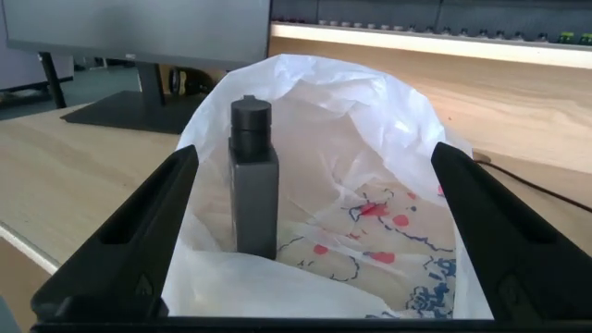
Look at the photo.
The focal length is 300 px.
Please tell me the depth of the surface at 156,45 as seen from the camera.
529 millimetres
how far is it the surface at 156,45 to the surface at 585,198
696 millimetres
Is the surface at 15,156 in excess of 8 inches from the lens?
yes
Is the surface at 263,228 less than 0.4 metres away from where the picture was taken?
yes
